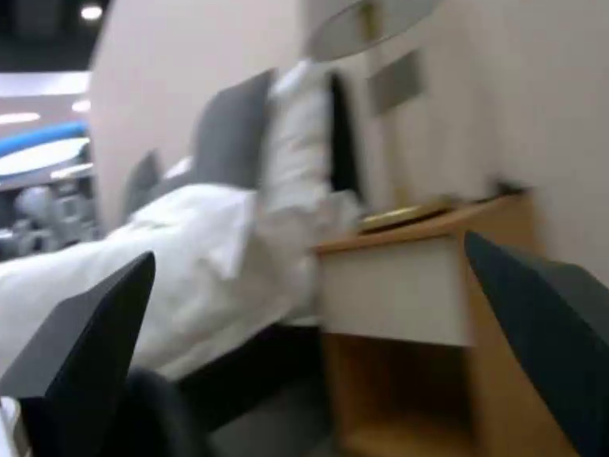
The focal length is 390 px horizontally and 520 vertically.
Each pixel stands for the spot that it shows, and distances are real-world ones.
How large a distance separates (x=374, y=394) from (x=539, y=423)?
37.1cm

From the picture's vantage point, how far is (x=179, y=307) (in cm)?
77.3

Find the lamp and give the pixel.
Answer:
[375,15]

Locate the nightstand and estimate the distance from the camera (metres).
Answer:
(407,308), 0.757 metres

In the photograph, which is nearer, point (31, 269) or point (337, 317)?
point (31, 269)

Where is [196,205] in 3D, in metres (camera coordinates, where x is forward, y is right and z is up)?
(0.865, -0.245, 0.038)

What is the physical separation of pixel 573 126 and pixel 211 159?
34.35 inches

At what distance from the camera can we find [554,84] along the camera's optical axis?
80.7 centimetres

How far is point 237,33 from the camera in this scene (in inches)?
64.74

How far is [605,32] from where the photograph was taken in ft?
2.412

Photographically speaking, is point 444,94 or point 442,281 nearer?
point 442,281

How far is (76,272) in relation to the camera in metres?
0.702

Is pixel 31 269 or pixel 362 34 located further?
pixel 362 34

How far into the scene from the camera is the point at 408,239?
72.7 centimetres

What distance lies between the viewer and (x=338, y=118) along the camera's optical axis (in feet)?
4.001

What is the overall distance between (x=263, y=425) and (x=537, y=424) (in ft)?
1.908

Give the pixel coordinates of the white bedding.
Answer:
(99, 276)

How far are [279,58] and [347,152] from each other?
1.444 ft

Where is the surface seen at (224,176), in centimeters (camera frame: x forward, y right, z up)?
(108.7, -22.6, 11.0)

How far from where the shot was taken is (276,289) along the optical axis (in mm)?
878
